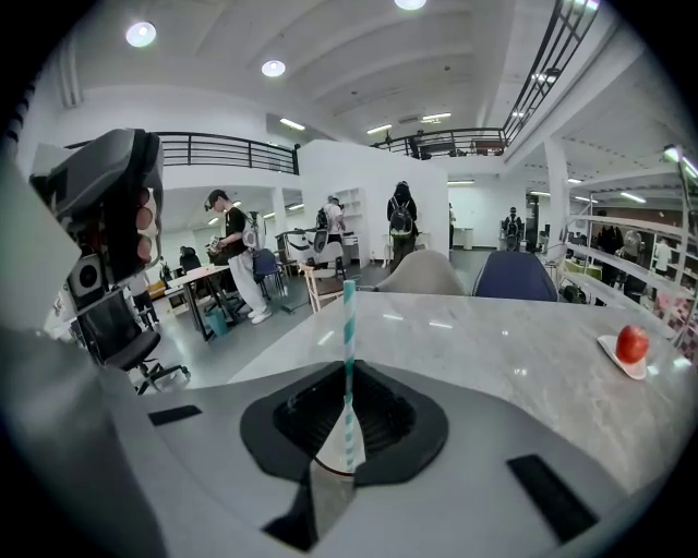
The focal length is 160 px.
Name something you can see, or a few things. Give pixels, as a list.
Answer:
- teal-and-white striped straw (350, 326)

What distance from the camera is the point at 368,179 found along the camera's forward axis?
3253mm

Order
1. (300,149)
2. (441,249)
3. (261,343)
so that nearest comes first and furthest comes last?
(261,343) < (441,249) < (300,149)

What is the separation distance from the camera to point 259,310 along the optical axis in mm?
1830

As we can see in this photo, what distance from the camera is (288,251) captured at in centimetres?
347.2

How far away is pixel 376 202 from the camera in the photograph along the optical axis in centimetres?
336.0

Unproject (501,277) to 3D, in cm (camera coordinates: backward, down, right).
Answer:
(-57.4, -1.5, 66.8)

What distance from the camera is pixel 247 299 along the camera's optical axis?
174.1cm

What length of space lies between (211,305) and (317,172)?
3830 mm

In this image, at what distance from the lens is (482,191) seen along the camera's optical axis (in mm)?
3709

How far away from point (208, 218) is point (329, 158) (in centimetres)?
501.1

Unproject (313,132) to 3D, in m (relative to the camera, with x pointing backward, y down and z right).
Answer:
(-4.771, -5.483, -1.337)

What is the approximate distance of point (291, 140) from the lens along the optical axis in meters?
4.96

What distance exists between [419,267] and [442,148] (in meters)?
4.85

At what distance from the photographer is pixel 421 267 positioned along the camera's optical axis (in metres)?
0.88

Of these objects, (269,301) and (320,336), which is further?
(269,301)

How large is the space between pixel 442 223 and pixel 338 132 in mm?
5623

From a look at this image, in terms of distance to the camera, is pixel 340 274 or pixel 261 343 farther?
pixel 340 274
